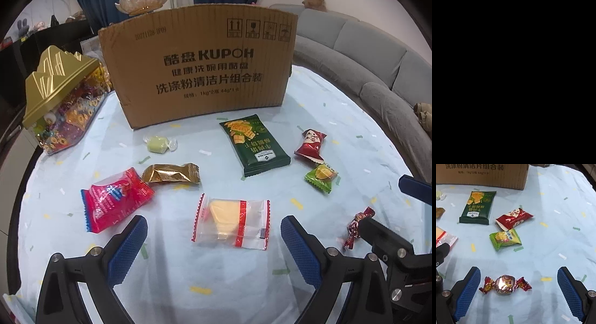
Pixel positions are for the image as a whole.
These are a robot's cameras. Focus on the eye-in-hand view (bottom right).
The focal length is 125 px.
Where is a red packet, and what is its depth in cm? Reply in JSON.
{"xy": [515, 218], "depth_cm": 19.1}
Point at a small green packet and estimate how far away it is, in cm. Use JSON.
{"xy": [506, 239], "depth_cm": 17.1}
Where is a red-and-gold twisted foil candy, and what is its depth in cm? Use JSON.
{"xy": [505, 284], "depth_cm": 13.4}
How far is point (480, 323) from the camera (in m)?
0.11
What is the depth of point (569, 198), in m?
0.28
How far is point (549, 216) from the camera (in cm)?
22.8
